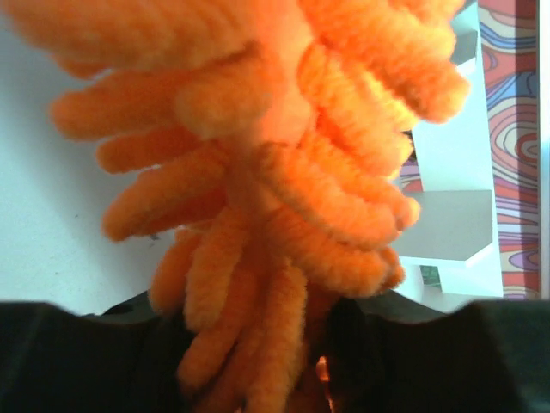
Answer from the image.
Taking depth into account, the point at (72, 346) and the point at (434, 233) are 15.4 in apart.
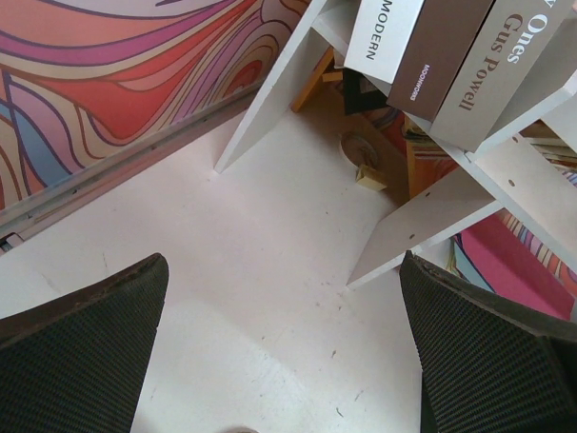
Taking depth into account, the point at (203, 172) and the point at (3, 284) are 9.8 in apart.
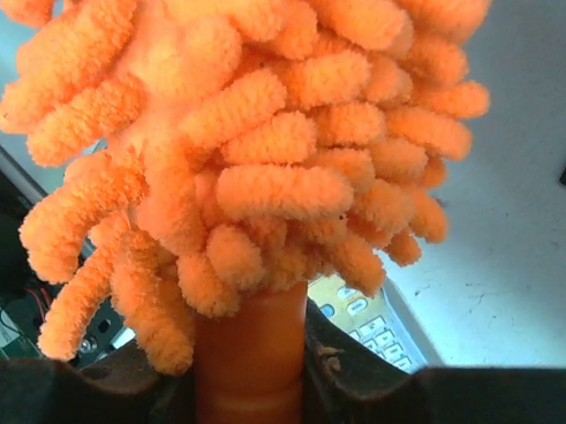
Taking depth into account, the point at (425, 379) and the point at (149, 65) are 2.3 in apart.
